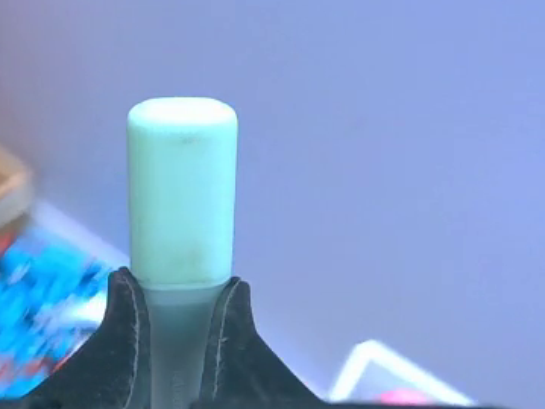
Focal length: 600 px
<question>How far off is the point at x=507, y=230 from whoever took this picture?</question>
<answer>510 mm or so.</answer>
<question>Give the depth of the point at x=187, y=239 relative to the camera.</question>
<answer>Close to 127 mm.</answer>
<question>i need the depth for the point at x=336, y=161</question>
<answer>It's 554 mm away.</answer>
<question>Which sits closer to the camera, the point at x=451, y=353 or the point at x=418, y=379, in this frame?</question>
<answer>That would be the point at x=418, y=379.</answer>
